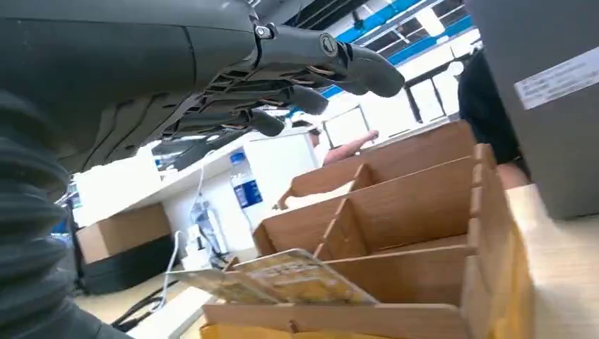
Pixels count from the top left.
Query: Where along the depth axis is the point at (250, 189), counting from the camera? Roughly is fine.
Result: The depth is 26 in.
